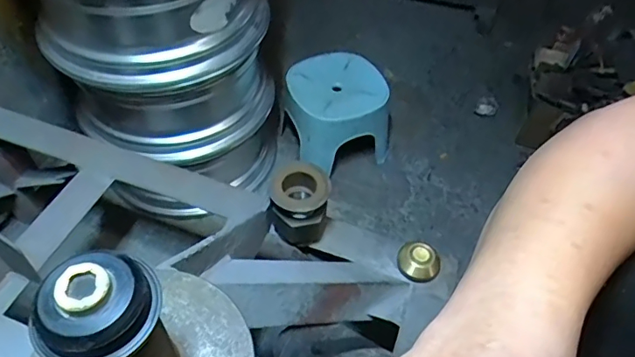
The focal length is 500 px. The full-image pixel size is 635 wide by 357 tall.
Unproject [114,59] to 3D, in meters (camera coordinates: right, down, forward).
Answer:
(-0.336, -0.197, 0.823)

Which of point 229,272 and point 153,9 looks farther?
point 153,9

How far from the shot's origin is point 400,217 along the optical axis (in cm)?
112.1

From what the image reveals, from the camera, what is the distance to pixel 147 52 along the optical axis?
33.25 inches

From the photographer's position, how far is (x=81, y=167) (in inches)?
32.99

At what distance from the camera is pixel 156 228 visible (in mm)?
1083

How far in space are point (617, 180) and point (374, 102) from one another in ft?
2.762

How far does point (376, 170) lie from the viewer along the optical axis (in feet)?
3.891

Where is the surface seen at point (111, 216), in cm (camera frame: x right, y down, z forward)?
(-44.8, 8.3, 108.3)

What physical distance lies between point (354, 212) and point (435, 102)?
0.427 m

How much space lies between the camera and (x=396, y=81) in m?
1.367

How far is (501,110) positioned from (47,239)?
3.385 feet

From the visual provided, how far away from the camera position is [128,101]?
88.1 centimetres

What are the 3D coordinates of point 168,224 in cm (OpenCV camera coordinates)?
(-32.6, 10.0, 108.8)

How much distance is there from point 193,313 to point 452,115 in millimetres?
1078

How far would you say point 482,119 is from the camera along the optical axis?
126.8 cm

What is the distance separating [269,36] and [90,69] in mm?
710

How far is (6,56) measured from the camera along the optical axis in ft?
3.156

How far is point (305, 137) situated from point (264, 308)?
1.859 feet

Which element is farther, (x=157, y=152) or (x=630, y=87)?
(x=630, y=87)

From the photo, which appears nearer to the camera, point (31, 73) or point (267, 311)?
point (267, 311)

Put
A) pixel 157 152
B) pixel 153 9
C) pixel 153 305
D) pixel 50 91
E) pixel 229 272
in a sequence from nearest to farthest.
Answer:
pixel 153 305
pixel 229 272
pixel 153 9
pixel 157 152
pixel 50 91

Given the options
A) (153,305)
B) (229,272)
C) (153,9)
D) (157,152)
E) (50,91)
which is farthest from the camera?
(50,91)
